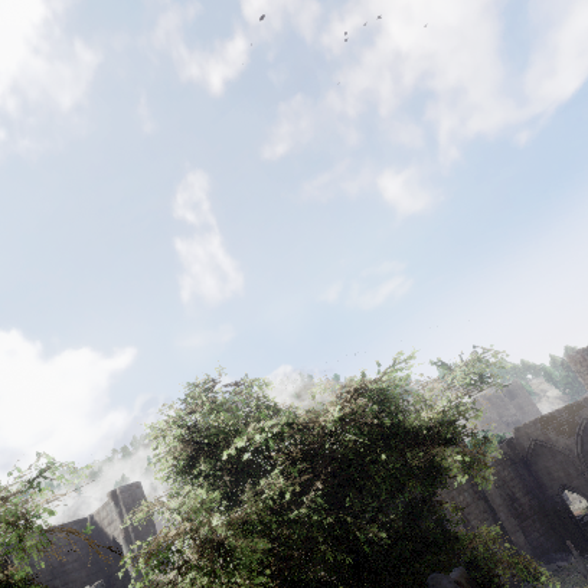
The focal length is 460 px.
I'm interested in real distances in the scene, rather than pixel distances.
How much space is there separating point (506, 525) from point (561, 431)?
923cm

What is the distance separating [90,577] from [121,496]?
580 cm

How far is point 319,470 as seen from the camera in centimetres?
962

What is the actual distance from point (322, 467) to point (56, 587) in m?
21.2

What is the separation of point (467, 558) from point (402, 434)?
289 centimetres

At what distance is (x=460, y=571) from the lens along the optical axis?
9872 mm

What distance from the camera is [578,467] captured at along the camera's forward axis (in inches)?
1528

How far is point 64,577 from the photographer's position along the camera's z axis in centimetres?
2195

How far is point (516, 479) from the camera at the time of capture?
39.2m

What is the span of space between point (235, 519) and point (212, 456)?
2.54 metres

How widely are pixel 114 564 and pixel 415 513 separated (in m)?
19.6

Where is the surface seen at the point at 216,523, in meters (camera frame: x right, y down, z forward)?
(-1.45, 4.24, 7.98)

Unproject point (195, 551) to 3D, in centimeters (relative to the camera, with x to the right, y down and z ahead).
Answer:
(-189, 487, 810)

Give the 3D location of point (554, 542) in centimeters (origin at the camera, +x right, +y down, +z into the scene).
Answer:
(1975, 1952, 3710)

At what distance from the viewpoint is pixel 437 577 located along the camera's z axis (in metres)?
9.62

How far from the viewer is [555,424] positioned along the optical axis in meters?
40.0

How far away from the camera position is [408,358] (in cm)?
1101

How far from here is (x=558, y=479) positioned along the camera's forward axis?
128 feet
